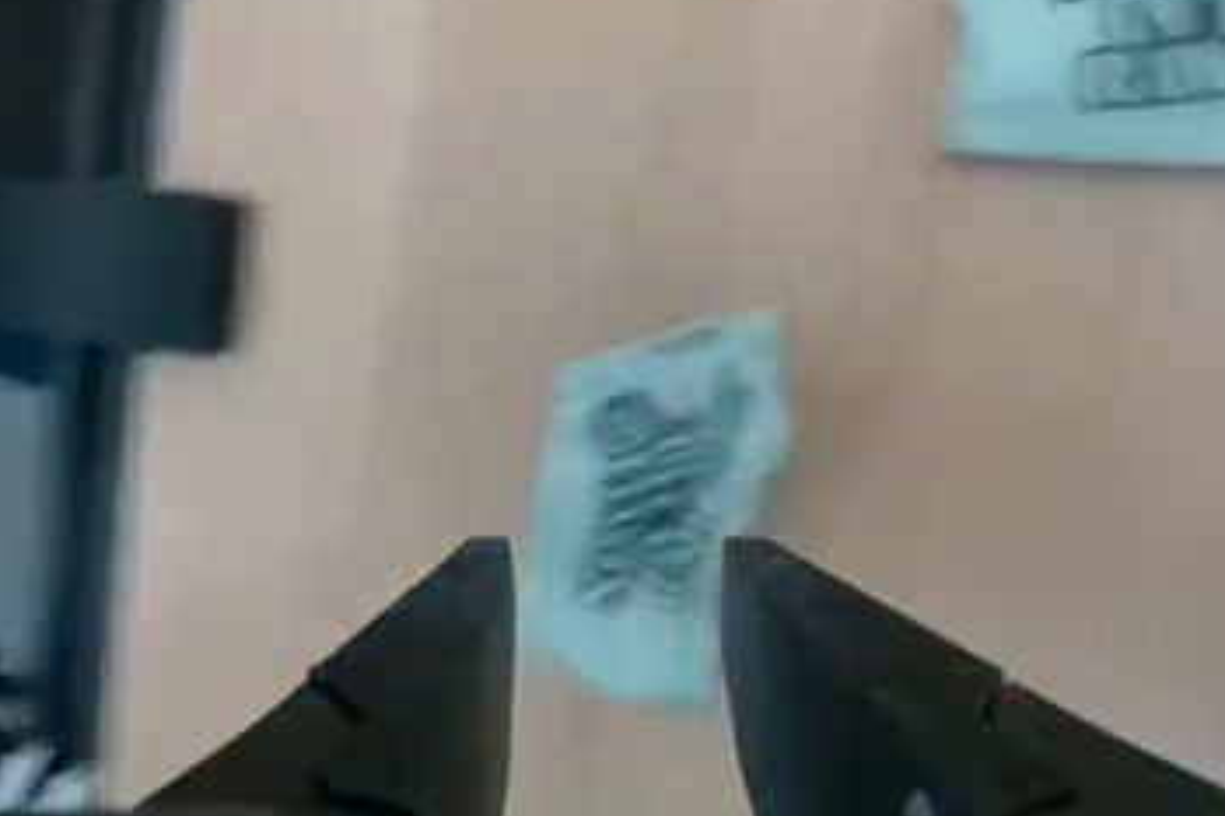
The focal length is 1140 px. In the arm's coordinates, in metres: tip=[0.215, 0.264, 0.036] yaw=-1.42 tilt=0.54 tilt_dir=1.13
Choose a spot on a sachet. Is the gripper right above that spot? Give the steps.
Sachet: pixel (656, 509)
Spot straight below the gripper: (722, 520)
Offset right in the picture ~ -0.009 m
Offset up in the picture ~ 0.000 m
Picture right, in the arm's axes = (cos(yaw), sin(yaw)) = (cos(-1.42), sin(-1.42)) = (0.150, -0.989)
Picture up, in the arm's axes = (-sin(yaw), cos(yaw)) = (0.989, 0.150)
Move = offset right * picture right + offset up * picture up = -0.009 * (0.150, -0.989) + 0.000 * (0.989, 0.150) = (-0.001, 0.009) m
Target = tip + move = (0.215, 0.264) + (-0.001, 0.009) = (0.214, 0.273) m
Distance to move = sqrt((-0.001)**2 + 0.009**2) = 0.009 m
Lined up (within 0.02 m)? 0.009 < 0.02, so yes
